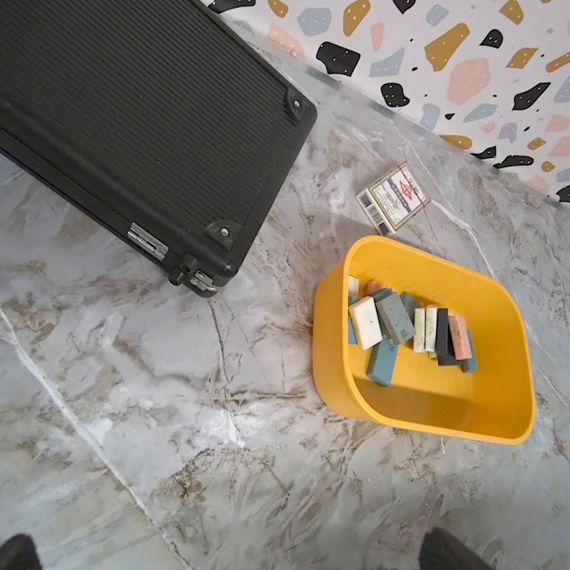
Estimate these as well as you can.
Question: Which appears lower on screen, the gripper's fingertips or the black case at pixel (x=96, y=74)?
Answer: In the photo, the gripper's fingertips appear lower than the black case at pixel (x=96, y=74).

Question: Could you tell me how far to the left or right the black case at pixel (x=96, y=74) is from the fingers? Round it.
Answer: About 10 cm to the left, I think.

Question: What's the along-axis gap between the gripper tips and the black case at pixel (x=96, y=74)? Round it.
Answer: Roughly 27 cm ahead of the tips.

